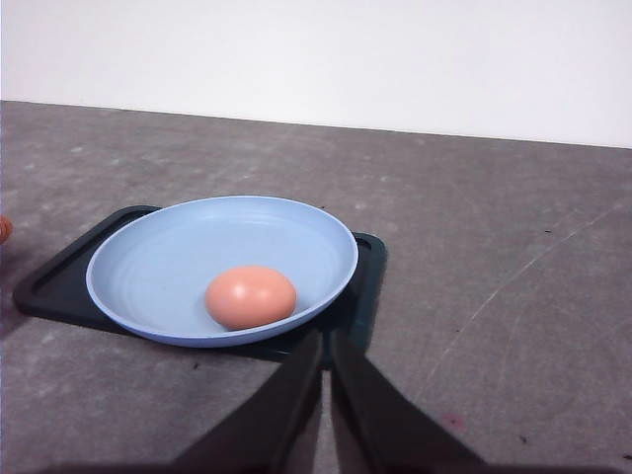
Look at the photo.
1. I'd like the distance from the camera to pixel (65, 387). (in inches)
10.6 in
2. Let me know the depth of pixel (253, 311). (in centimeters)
27.9 cm
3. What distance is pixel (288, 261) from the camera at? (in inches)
14.8 in
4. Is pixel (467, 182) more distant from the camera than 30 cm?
yes
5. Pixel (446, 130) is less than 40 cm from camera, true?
no
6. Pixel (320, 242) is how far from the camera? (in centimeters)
38.7 cm
